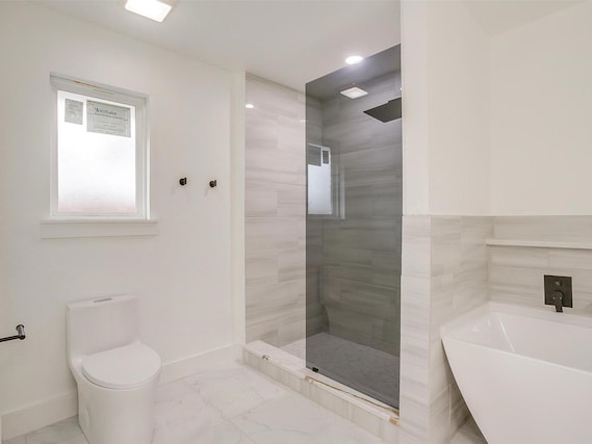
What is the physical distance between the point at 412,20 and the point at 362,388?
7.16 ft

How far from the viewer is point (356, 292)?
9.26 feet

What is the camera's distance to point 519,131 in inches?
89.2

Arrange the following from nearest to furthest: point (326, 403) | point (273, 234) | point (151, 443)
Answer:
point (151, 443)
point (326, 403)
point (273, 234)

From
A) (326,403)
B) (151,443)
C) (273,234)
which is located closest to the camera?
(151,443)

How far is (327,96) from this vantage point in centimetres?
296

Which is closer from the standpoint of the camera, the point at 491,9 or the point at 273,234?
the point at 491,9

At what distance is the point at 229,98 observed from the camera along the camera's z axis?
288 centimetres

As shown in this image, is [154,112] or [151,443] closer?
[151,443]

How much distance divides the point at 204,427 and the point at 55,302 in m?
1.16

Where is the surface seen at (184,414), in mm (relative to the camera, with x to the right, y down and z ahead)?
(-686, 1185, 2086)

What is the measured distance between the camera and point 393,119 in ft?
7.60

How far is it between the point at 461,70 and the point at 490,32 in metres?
0.56

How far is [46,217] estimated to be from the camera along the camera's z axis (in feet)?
6.49

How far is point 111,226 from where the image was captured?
2.22 metres

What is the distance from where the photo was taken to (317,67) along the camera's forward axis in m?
2.79

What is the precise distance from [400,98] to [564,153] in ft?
3.44

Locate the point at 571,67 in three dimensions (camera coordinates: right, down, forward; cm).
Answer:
(166, -93, 207)

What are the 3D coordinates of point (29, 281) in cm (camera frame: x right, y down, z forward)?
(-153, 34, 193)

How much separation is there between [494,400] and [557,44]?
2.11 metres

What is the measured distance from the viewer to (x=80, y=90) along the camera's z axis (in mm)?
2183

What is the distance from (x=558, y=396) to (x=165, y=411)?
2077 mm
